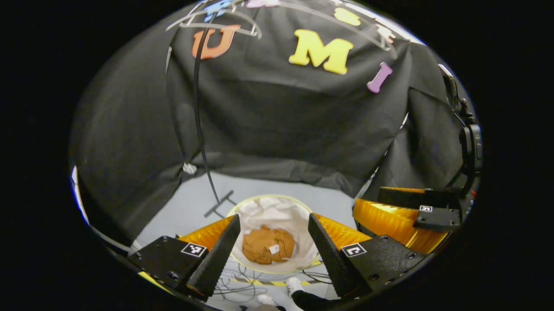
Along the viewing axis, the spot at column 252, row 180 lies beyond the spot at column 263, row 89 by 41.8 cm.
The spot at column 246, row 78 sits 62.9 cm from the camera.
From where the picture was taken, the spot at column 330, row 163 is about 108.2 cm away.
In this image, the depth of the spot at column 224, row 171 is roughly 105.2 cm.
Straight-line distance, the spot at column 224, row 171 to the spot at column 246, row 78: 78.5 cm.
Along the camera's viewing axis, the spot at column 388, row 116 is 67.7 cm out.
The distance between the camera and the spot at column 201, row 104 comes out to 73.4 cm.
